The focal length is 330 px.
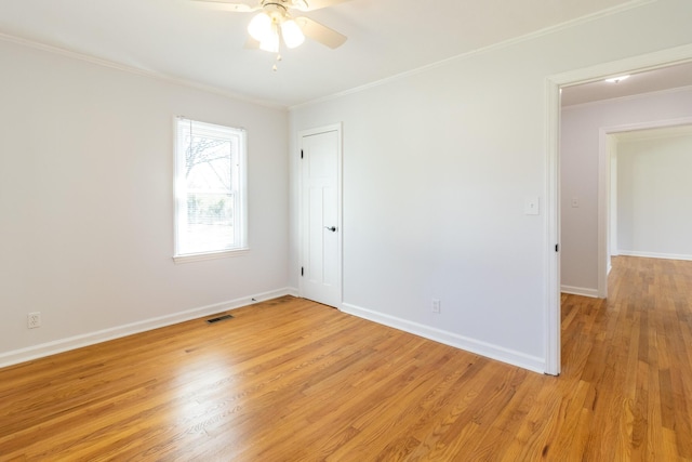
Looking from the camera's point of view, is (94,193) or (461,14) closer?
(461,14)

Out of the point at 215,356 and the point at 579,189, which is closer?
the point at 215,356

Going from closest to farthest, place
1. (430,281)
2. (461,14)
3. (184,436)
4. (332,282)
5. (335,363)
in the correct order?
(184,436) → (461,14) → (335,363) → (430,281) → (332,282)

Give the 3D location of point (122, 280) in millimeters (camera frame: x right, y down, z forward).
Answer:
(-2097, 467, 3102)

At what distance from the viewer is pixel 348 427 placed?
6.11 feet

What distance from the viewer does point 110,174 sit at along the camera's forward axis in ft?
9.86

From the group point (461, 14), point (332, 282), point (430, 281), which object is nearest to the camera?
point (461, 14)

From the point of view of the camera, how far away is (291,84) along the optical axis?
11.5 feet

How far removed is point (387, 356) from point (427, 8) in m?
2.54

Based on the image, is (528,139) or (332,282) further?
(332,282)

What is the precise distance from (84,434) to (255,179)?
293 cm

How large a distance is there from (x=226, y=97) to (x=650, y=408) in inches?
177

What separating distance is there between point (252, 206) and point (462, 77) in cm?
270

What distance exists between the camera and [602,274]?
14.2ft

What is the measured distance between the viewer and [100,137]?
2928mm

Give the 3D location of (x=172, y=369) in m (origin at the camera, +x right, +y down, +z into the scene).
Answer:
(-1.31, 1.05, 2.50)

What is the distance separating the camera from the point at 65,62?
273cm

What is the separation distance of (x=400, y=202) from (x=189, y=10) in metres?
2.25

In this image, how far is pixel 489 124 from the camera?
2.68 metres

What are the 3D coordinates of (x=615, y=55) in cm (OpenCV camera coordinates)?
(175, -114, 214)

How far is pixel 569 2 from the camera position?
6.73 ft

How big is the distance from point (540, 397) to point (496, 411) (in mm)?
370

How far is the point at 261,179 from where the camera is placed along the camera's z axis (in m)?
4.18
